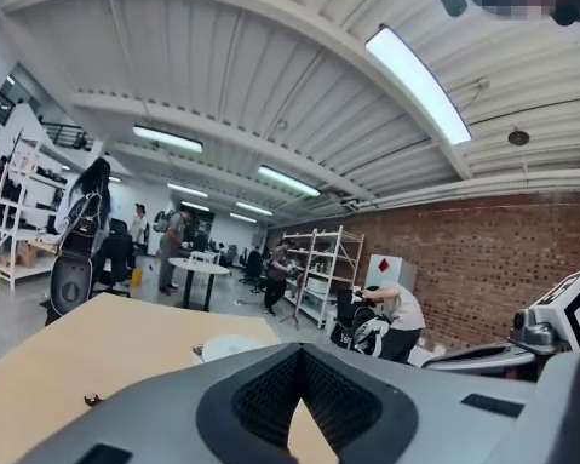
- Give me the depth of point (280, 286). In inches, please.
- 138.0 inches
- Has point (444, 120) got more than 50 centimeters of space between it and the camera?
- Yes
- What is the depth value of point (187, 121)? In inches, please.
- 92.7 inches
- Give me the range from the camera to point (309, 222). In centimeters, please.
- 586.6 centimeters
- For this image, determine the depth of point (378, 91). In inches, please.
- 58.8 inches
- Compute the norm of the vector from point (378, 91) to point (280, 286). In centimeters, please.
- 337.0 centimeters
